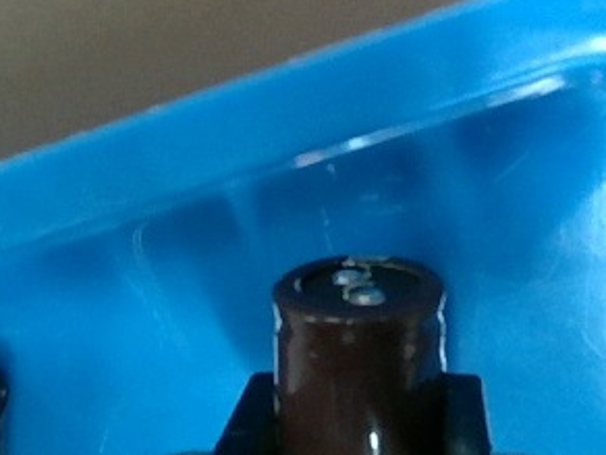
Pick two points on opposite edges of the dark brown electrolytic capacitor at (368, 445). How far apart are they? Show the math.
Actual span ~ 2.7 cm
Edges: (280, 447), (440, 445)
Apparent span = sqrt((440 - 280)**2 + (447 - 445)**2) = 160 px
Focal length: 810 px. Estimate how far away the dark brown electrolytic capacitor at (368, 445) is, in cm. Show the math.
Distance = focal length * actual span / apparent span = 810 * 2.7 / 160 = 13.7 cm
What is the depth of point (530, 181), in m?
0.157
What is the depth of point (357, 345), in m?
0.125
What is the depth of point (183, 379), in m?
0.175
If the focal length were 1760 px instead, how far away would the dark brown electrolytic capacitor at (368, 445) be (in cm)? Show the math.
Distance = focal length * actual span / apparent span = 1760 * 2.7 / 160 = 29.7 cm
